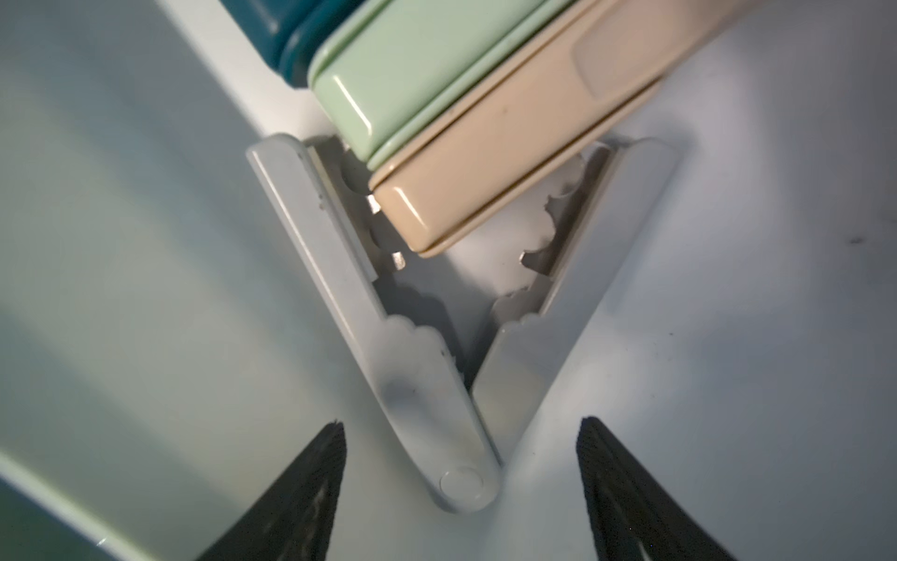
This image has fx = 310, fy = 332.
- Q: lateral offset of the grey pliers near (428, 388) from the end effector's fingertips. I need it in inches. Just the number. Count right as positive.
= -0.4
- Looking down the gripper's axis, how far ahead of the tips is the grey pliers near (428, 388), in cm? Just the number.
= 1.8
